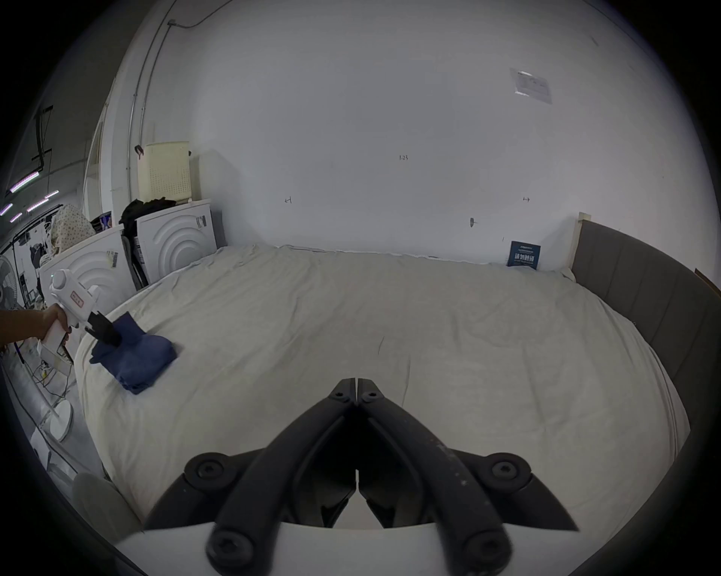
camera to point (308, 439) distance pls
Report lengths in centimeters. 6
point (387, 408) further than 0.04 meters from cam Yep.
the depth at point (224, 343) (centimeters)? 40
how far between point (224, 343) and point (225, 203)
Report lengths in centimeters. 130
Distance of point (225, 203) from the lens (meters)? 1.24
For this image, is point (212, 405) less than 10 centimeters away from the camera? Nope.
